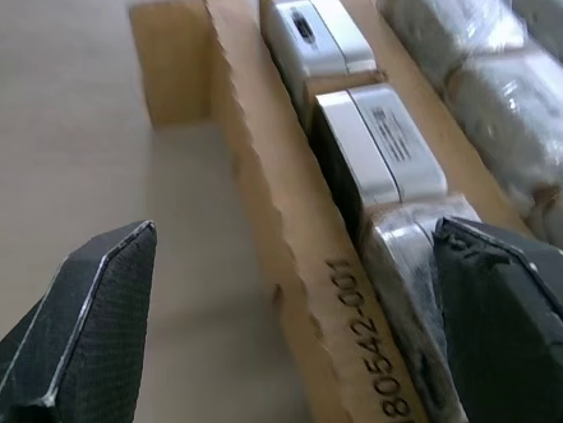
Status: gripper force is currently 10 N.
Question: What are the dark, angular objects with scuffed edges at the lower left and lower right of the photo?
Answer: They are the fingers of the gripper.

Question: How far is the cardboard wall seen at [289, 229] away from the point at [51, 312]? Tell me briefly.
Answer: About 7.0 cm.

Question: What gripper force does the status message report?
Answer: The reported gripper force is 10 N.

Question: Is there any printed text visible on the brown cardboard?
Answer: Yes, dark characters are printed on the cardboard.

Question: How far does the camera sit from the cardboard wall seen at [289, 229]? Tell me briefly.
Answer: Roughly 12.6 cm.

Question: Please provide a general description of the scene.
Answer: The photo shows a brown cardboard container holding rows of silver and grey block-shaped items, some of which appear to be wrapped in clear plastic. The container rests on a plain greyish surface, and two dark gripper fingers extend into view from the lower edges.

Question: Which sits in front relative to the camera, the point at [51, 312] or the point at [261, 266]? Tell me briefly.
Answer: Closer: the point at [51, 312]

Question: From the camera, how far is the point at [402, 344]? Answer in a sentence.
Answer: That's 10.8 cm.

